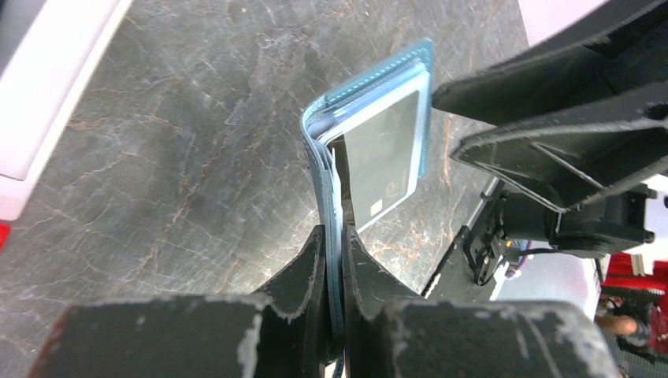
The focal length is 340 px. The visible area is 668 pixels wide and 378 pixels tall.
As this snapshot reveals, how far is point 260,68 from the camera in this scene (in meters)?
0.231

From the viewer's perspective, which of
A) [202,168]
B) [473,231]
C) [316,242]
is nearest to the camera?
[316,242]

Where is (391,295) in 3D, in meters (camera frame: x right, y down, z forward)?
(0.012, 0.024, 0.077)

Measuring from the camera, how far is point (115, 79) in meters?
0.175

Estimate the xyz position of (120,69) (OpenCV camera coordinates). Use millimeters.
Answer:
(-115, -63, 177)

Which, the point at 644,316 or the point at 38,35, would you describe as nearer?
the point at 38,35

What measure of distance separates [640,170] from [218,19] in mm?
242

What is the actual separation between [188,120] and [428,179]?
0.245m

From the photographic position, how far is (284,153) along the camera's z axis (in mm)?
244

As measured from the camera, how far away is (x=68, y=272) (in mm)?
163

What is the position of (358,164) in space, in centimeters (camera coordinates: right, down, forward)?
(0.9, -1.2, 16.6)

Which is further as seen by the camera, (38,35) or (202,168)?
(202,168)

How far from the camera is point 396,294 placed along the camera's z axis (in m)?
0.078

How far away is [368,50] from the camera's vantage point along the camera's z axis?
30.0cm

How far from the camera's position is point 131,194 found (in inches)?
7.10

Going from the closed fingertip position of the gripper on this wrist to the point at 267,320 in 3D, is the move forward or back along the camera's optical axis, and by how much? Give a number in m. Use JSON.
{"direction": "back", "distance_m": 0.116}

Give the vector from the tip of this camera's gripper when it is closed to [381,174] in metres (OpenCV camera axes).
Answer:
(0.025, -0.027, 0.036)

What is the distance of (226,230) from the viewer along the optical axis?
0.706 ft

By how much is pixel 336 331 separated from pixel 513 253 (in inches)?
18.60

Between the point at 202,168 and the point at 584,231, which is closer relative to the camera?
the point at 202,168

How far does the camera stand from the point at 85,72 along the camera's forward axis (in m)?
0.142

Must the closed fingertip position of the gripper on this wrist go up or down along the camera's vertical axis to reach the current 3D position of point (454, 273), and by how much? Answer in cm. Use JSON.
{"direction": "down", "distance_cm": 7.9}

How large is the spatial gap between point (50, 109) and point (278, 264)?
0.154 m

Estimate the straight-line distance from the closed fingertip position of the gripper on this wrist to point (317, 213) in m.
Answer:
0.115

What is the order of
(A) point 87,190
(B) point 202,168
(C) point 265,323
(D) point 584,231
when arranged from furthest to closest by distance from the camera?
1. (D) point 584,231
2. (B) point 202,168
3. (A) point 87,190
4. (C) point 265,323

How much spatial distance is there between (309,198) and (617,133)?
0.185 m

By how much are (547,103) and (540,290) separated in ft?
1.656
